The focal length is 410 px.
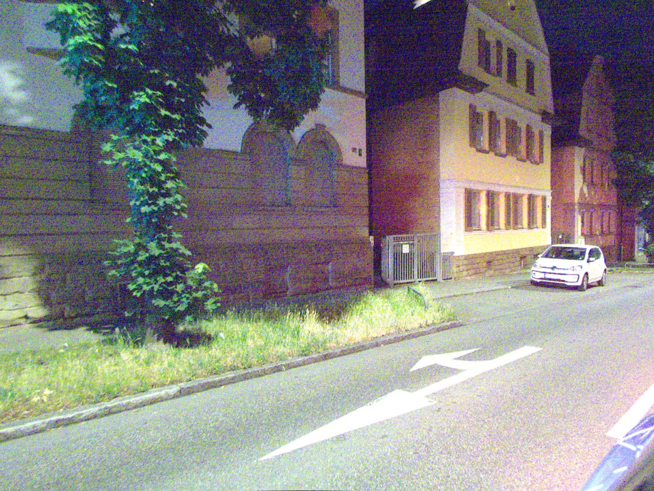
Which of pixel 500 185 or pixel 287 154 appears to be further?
pixel 500 185

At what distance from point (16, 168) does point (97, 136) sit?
1385mm

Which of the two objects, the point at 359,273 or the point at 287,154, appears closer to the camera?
the point at 287,154

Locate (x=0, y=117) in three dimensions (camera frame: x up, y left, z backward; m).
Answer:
(1.86, 4.93, -5.84)

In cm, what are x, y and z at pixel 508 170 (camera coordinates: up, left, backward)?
(307, -767, -1766)

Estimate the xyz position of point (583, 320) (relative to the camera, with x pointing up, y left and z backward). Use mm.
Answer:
(-1418, -5030, -8279)

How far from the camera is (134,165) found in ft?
15.4

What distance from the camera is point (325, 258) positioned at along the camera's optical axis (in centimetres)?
1038

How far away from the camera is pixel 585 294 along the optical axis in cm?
1251

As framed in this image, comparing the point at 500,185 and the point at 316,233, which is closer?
the point at 316,233

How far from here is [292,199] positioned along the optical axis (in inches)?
380

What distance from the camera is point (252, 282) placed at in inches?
349

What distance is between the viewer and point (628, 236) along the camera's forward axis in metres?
34.8

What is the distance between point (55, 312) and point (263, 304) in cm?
380

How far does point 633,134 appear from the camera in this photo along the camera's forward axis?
84.1ft

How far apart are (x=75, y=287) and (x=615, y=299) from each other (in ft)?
42.3

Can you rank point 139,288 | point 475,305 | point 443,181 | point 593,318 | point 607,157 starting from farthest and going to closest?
1. point 607,157
2. point 443,181
3. point 475,305
4. point 593,318
5. point 139,288

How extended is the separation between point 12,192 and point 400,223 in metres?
13.3

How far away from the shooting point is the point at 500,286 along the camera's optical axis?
13.3 meters

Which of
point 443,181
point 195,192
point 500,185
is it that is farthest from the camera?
point 500,185

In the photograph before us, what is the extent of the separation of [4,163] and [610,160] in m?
33.0

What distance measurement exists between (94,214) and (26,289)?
152cm

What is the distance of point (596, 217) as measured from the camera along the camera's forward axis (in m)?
26.6
